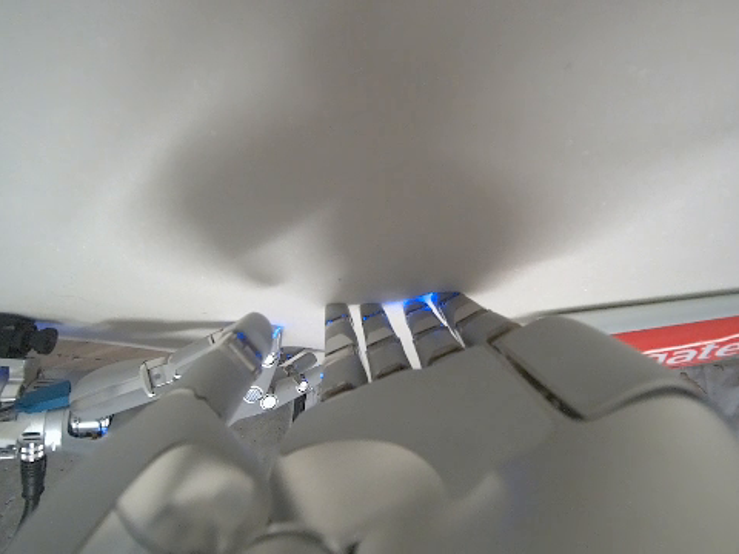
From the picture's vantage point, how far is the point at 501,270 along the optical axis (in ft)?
0.476

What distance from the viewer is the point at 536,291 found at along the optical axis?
165mm

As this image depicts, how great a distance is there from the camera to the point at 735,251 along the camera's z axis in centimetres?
12.5

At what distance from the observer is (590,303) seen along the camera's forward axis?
6.98 inches

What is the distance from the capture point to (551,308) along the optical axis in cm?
18.4

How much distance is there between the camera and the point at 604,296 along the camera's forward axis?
0.549 ft

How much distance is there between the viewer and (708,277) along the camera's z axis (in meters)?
0.145

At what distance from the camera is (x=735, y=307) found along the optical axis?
15.2 centimetres

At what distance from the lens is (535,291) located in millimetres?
165
